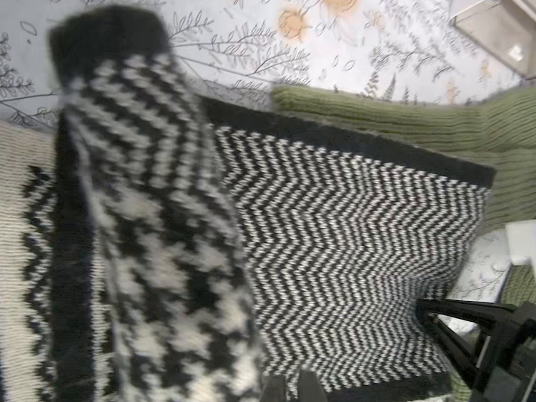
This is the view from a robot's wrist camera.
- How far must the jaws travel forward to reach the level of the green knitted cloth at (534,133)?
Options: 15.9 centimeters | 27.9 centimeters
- 27.9 centimeters
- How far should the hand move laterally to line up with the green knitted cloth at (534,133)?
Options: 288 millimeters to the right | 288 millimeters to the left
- 288 millimeters to the right
